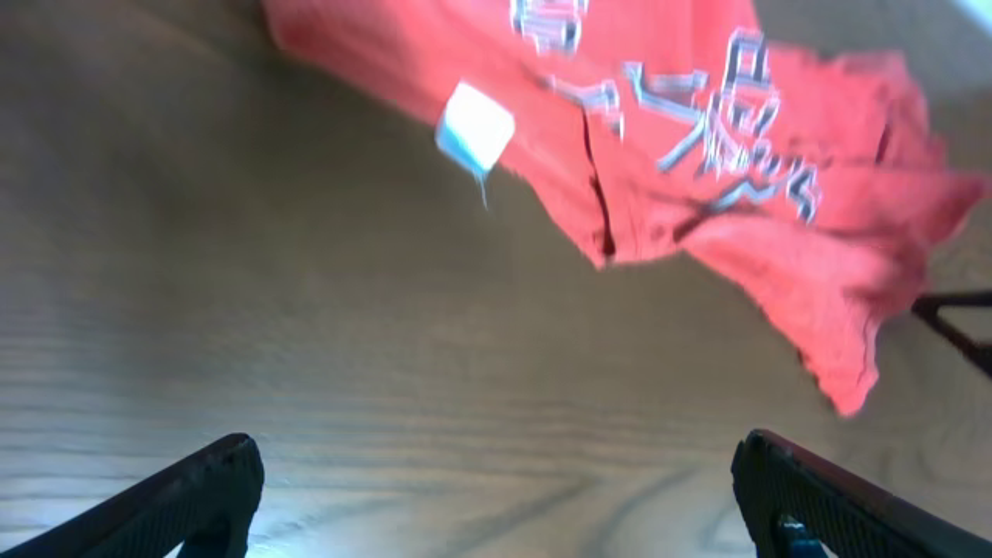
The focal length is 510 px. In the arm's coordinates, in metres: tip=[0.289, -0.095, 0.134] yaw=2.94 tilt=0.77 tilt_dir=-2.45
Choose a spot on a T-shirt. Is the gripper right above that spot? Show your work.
T-shirt: pixel (741, 152)
Going straight down, the gripper lands at: (325, 388)
Offset right in the picture ~ 0.291 m
Offset up in the picture ~ 0.163 m
Picture right, in the arm's axes = (cos(yaw), sin(yaw)) = (cos(2.94), sin(2.94)) = (-0.980, 0.200)
Picture up, in the arm's axes = (-sin(yaw), cos(yaw)) = (-0.200, -0.980)
Move = offset right * picture right + offset up * picture up = 0.291 * (-0.980, 0.200) + 0.163 * (-0.200, -0.980) = (-0.318, -0.102) m
New position = tip + move = (0.289, -0.095) + (-0.318, -0.102) = (-0.029, -0.197) m
Distance to move = sqrt((-0.318)**2 + (-0.102)**2) = 0.334 m
Lined up (within 0.02 m)? 0.334 >= 0.02, so no
